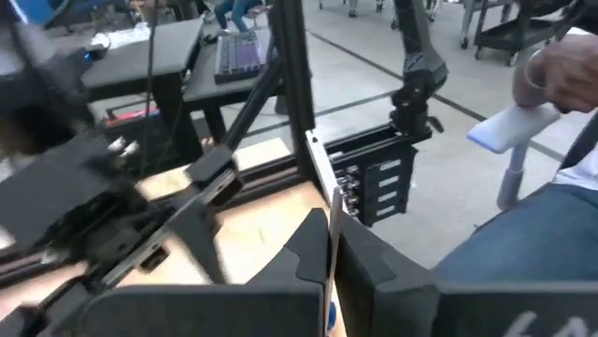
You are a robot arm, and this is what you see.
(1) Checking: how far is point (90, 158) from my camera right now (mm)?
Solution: 159
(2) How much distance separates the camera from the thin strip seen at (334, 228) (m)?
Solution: 0.087
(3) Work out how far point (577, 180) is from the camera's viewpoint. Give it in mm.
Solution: 678
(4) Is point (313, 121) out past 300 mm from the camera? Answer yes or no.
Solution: yes
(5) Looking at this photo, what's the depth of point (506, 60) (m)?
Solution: 3.288
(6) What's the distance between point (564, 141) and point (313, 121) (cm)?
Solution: 234.2
